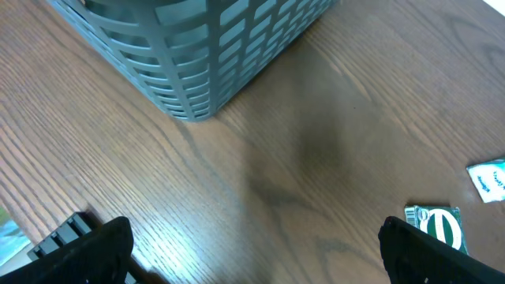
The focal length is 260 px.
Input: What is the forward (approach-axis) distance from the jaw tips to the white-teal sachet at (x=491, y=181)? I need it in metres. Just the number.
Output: 0.224
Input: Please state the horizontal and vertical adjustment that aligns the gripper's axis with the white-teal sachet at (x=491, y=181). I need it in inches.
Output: right: 13.0 / down: 5.2
